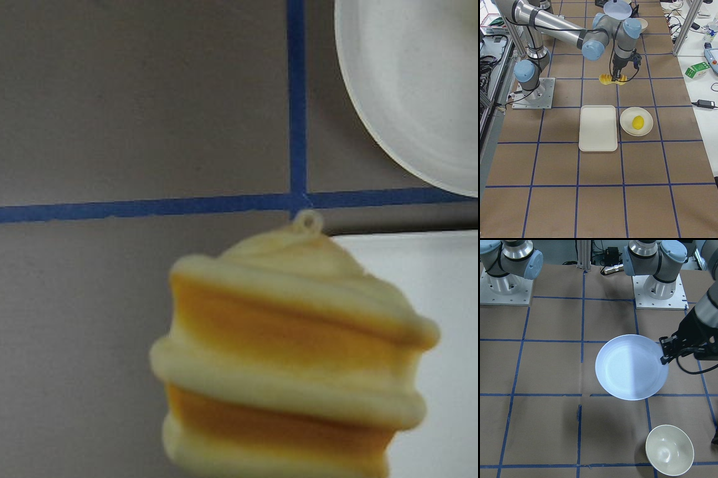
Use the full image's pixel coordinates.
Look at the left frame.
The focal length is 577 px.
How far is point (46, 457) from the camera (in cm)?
41.1
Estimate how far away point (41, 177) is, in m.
0.35
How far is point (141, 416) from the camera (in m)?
0.40
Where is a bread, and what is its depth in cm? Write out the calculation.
Position in the image: (292, 374)
Edges: (149, 354), (425, 415)
Apparent span = √((425 - 149)² + (415 - 354)²) = 283 px
True span ≈ 6.1 cm
Distance = focal length · true span / apparent span = 577 · 6.1 / 283 = 12.4 cm
